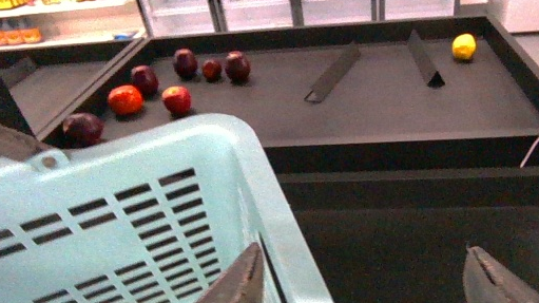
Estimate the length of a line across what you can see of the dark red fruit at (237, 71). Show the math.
Actual size ≈ 9.5 cm
Endpoints: (237, 51), (237, 83)
Apparent size = 83 - 51 = 32 px
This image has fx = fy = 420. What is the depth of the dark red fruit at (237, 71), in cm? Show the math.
Distance from the camera = focal length · actual size / apparent size = 420 · 9.5 / 32 = 124.7 cm
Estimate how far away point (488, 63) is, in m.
1.227
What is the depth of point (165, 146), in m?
0.277
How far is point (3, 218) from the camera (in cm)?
26.5
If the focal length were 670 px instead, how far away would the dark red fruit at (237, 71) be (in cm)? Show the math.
Distance from the camera = focal length · actual size / apparent size = 670 · 9.5 / 32 = 198.9 cm
